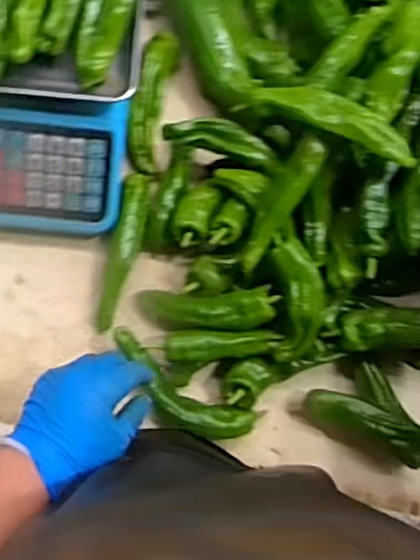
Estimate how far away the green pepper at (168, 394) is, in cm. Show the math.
Endpoints: (112, 337), (254, 425)
True span ≈ 16.4 cm
Span in pixels = √((254 - 112)² + (425 - 337)²) = 167 px
Focal length ≈ 660 px
Depth = focal length × true span / span in pixels = 660 × 16.4 / 167 = 64.8 cm
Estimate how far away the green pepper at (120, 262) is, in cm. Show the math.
Endpoints: (144, 174), (100, 332)
True span ≈ 16.2 cm
Span in pixels = √((144 - 100)² + (332 - 174)²) = 164 px
Depth = focal length × true span / span in pixels = 660 × 16.2 / 164 = 65.2 cm
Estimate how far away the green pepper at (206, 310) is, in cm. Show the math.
Endpoints: (140, 312), (275, 307)
True span ≈ 12.9 cm
Span in pixels = √((275 - 140)² + (312 - 307)²) = 135 px
Depth = focal length × true span / span in pixels = 660 × 12.9 / 135 = 63.1 cm
